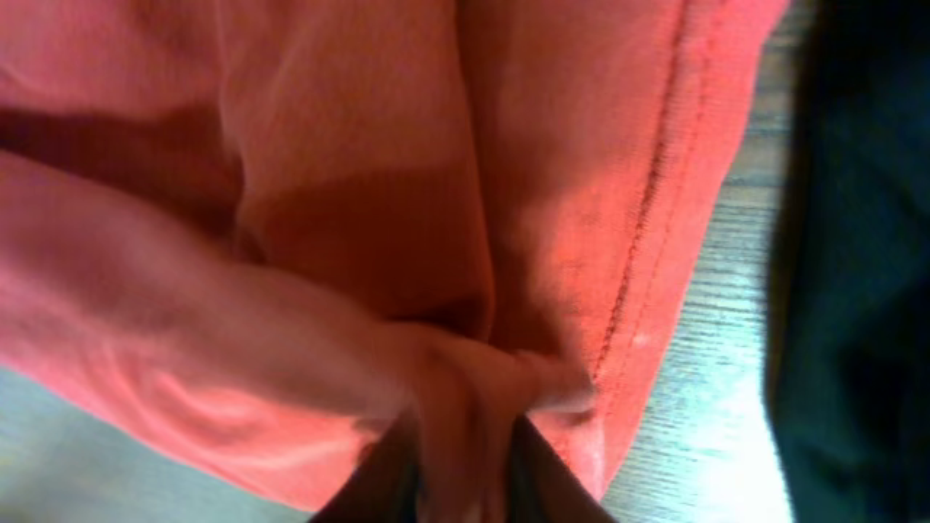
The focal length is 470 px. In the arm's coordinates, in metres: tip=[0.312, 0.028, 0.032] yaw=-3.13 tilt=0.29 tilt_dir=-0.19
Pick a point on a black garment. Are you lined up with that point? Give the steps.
Black garment: pixel (850, 408)
Going straight down, the gripper lands at: (494, 354)
Gap right in the picture ≈ 0.078 m
Gap up in the picture ≈ 0.001 m
Picture right, in the arm's axes = (cos(yaw), sin(yaw)) = (cos(-3.13), sin(-3.13)) = (-1.000, -0.012)
Picture up, in the arm's axes = (-sin(yaw), cos(yaw)) = (0.012, -1.000)
Move = gap right × picture right + gap up × picture up = 0.078 × (-1.000, -0.012) + 0.001 × (0.012, -1.000) = (-0.078, -0.002) m
Target = tip + move = (0.312, 0.028) + (-0.078, -0.002) = (0.234, 0.026) m
Distance to move = √((-0.078)² + (-0.002)²) = 0.078 m
Lined up (within 0.02 m)? 0.078 ≥ 0.02, so no
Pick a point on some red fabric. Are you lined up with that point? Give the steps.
Red fabric: pixel (314, 176)
Going straight down, the gripper lands at: (494, 354)
Gap right in the picture ≈ -0.046 m
Gap up in the picture ≈ 0.044 m
Picture right, in the arm's axes = (cos(yaw), sin(yaw)) = (cos(-3.13), sin(-3.13)) = (-1.000, -0.012)
Picture up, in the arm's axes = (-sin(yaw), cos(yaw)) = (0.012, -1.000)
Move = gap right × picture right + gap up × picture up = -0.046 × (-1.000, -0.012) + 0.044 × (0.012, -1.000) = (0.047, -0.043) m
Target = tip + move = (0.312, 0.028) + (0.047, -0.043) = (0.359, -0.015) m
Distance to move = √(0.047² + (-0.043)²) = 0.064 m
Lined up (within 0.02 m)? 0.064 ≥ 0.02, so no
